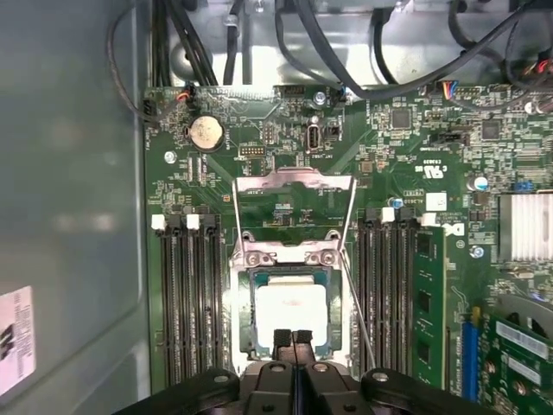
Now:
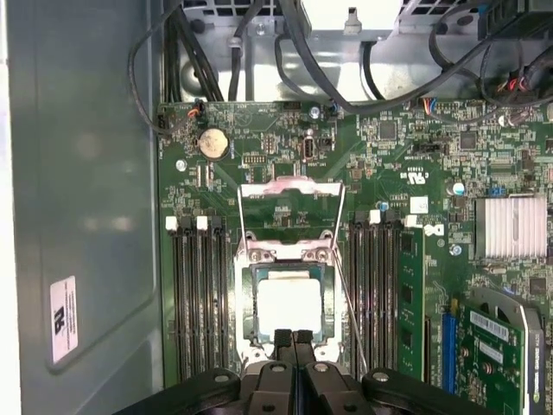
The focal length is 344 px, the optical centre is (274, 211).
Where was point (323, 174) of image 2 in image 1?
[329, 167]
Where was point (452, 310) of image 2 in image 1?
[473, 320]
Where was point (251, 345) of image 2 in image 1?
[249, 359]
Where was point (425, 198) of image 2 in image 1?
[443, 194]
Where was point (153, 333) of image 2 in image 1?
[139, 345]
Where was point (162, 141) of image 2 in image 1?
[149, 130]
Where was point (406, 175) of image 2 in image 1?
[422, 169]
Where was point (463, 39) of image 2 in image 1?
[485, 17]
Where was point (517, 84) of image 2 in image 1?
[547, 66]
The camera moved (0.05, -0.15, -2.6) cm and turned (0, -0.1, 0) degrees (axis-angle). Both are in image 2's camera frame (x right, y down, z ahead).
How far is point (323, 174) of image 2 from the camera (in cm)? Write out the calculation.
In image 1: (329, 167)
Lens distortion: small
Corrected for the turn = (329, 167) rotated by (0, 0.1, 0) degrees = (330, 167)
Shift in x = 330 − 323 = 7 px, too small to triangulate
Depth ≈ 24.4 cm
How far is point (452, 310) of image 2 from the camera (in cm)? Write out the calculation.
In image 1: (473, 320)
Lens distortion: small
Corrected for the turn = (473, 320) rotated by (0, 0.1, 0) degrees = (474, 320)
Shift in x = 474 − 452 = 22 px
Pixels from centre = 474 − 274 = 200 px
Depth = (focal length × move right − pixels from centre × move ahead) ÷ shift = (344 × 0.05 − 200 × (-2.6)) ÷ 22 = (17.2 − (-520)) ÷ 22 = 537.2 ÷ 22 = 24.4 cm
